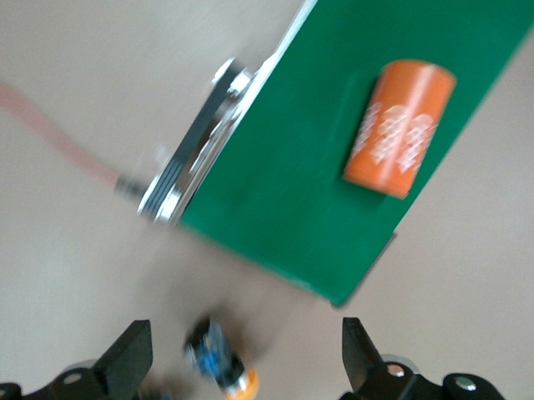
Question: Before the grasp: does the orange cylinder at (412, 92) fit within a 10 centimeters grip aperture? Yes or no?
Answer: Yes.

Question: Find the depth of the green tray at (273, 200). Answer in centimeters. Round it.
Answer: Around 24 centimeters.

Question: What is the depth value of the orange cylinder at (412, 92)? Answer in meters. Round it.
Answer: Around 0.21 meters.

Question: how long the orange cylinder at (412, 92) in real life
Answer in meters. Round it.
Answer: Around 0.09 meters.

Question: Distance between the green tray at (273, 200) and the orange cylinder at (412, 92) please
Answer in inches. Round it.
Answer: Around 5 inches.

